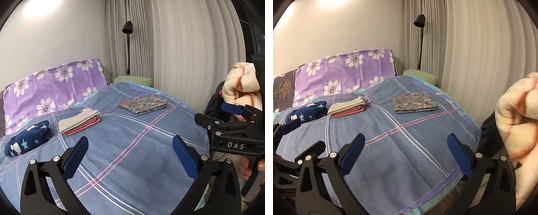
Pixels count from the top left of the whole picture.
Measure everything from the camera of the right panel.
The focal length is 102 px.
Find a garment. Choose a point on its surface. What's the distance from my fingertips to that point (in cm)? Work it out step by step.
Where the fingertips would meet: pixel (406, 132), depth ≈ 12.9 cm
Garment: pixel (414, 103), depth ≈ 52.8 cm
Forward = object depth − fingertip depth = 52.8 − 12.9 = 39.9 cm
Right of the fingertips ≈ 4.5 cm
Down from the fingertips ≈ -4.1 cm
Straight-line distance = √(forward² + right² + down²) = √(39.9² + 4.5² + (-4.1)²) = 40.4 cm
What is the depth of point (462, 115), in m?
0.60
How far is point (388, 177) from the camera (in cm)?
22.5
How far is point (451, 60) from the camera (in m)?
0.94
